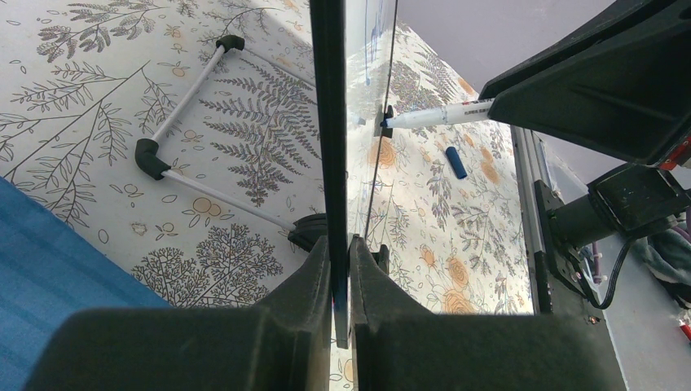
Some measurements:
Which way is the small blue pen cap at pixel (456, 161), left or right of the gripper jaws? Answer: right
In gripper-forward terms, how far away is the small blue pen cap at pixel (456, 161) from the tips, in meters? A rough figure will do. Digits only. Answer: 0.24
